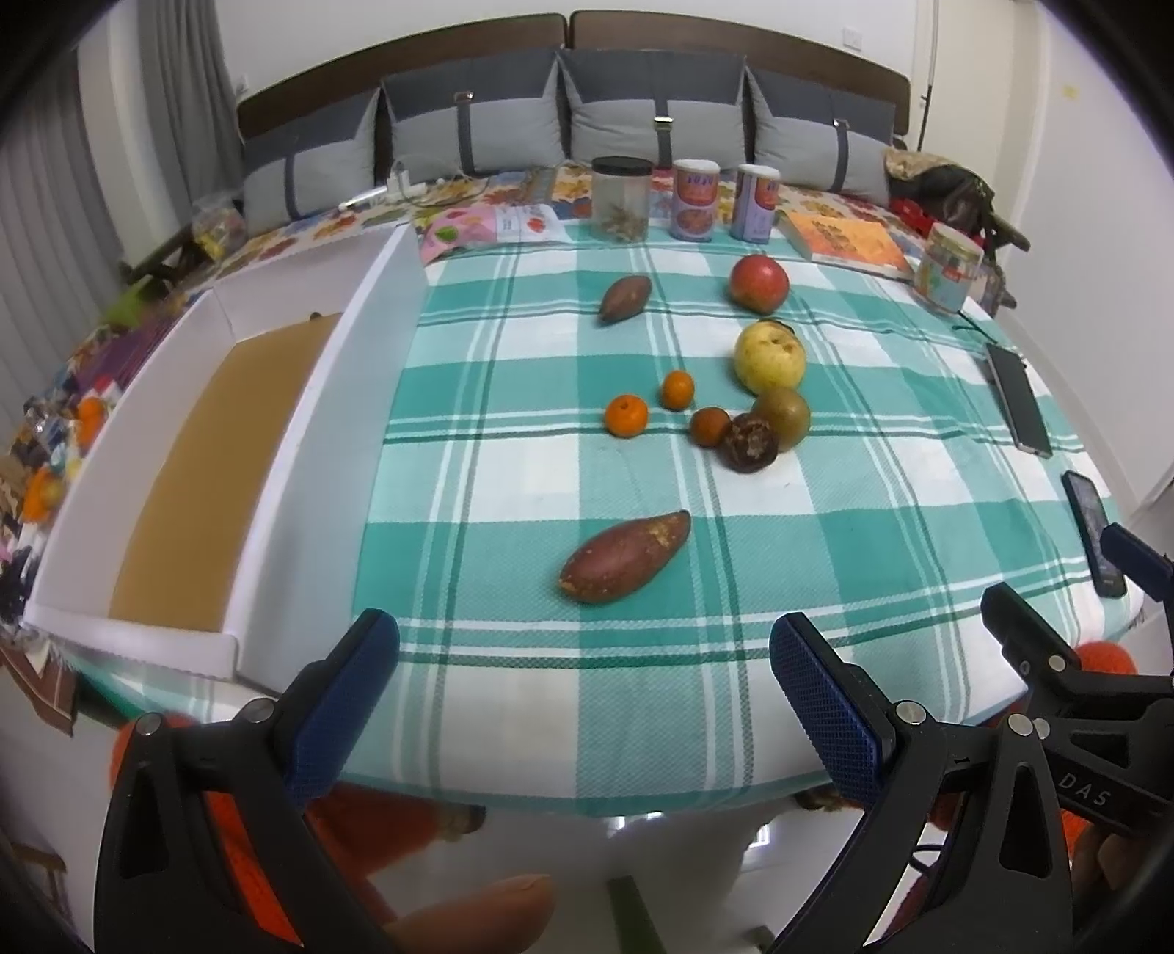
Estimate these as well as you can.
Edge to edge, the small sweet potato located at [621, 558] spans 3.7cm.
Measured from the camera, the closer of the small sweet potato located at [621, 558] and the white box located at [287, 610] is the white box.
